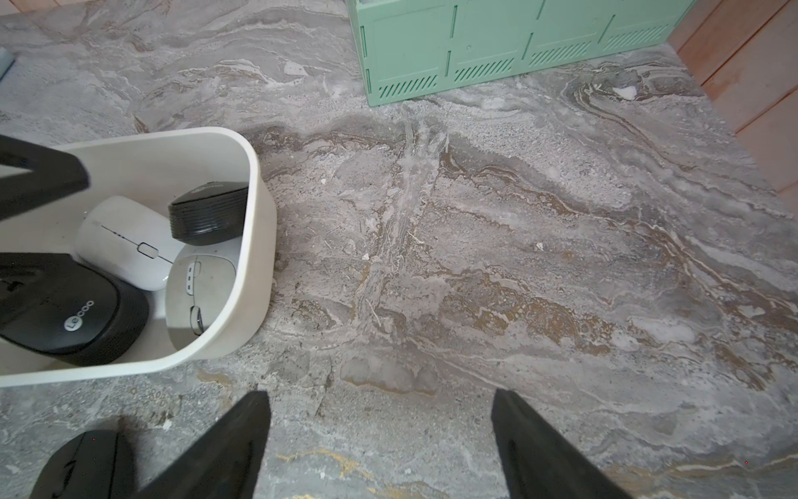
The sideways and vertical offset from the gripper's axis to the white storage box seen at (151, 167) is 20.4 cm left and 3.6 cm up.
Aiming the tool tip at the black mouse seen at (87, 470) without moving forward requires 18.9 cm left and 11.1 cm down.
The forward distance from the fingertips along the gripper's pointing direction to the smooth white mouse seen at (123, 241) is 13.9 cm.
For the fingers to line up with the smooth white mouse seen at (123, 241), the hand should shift 21.2 cm left.
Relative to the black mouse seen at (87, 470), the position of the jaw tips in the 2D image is higher.
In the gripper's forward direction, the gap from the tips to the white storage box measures 18.2 cm.
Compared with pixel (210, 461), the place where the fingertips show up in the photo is higher.
